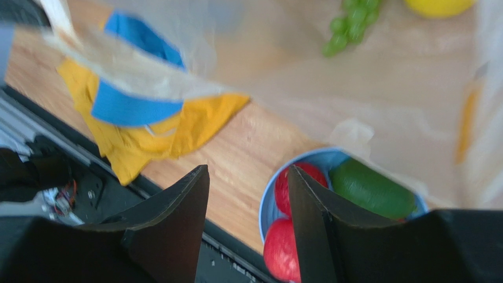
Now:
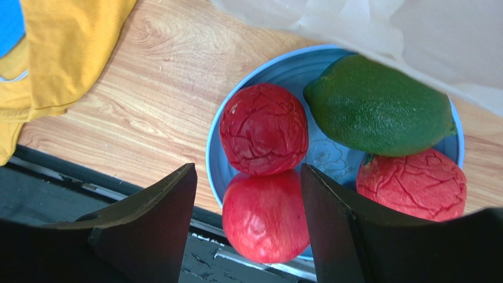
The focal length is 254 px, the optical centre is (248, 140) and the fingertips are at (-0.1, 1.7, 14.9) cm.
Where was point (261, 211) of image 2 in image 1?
[291, 240]
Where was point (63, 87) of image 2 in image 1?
[186, 144]
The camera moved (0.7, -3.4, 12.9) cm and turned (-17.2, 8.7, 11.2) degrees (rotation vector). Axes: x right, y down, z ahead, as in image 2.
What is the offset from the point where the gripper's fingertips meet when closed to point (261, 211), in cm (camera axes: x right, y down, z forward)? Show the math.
In image 1: (291, 240)
Lens distortion: small
Corrected for the turn = (291, 240) rotated by (17.2, -8.7, -11.2) degrees = (260, 153)
Shift in y = 153 − 211 = -58 px
Pixels from centre = 153 − 140 = 13 px
Depth = (focal length × move down − pixels from centre × move ahead) ÷ shift = (254 × (-3.4) − 13 × 12.9) ÷ (-58) = (-863.6 − 167.7) ÷ (-58) = -1031.3 ÷ (-58) = 17.8 cm
Right of the camera = (x − centre x) × depth ÷ focal length = (261 − 248) × 17.8 ÷ 254 = 0.9 cm
Down from the camera = (y − centre y) × depth ÷ focal length = (211 − 140) × 17.8 ÷ 254 = 5.0 cm
Offset = (right, down, depth) − fingertips = (0.9, 5.0, 17.8) − (-0.1, 1.7, 14.9) = (1.0, 3.3, 2.9) cm
Between the fingers? no
